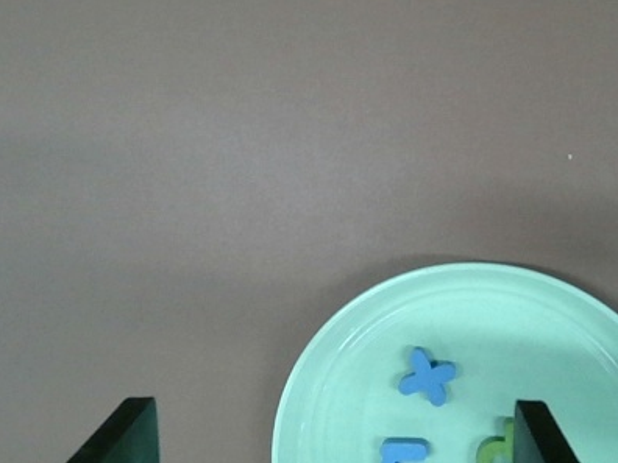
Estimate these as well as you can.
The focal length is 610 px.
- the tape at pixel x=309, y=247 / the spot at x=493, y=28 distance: Not found
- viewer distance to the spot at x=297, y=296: 13 inches
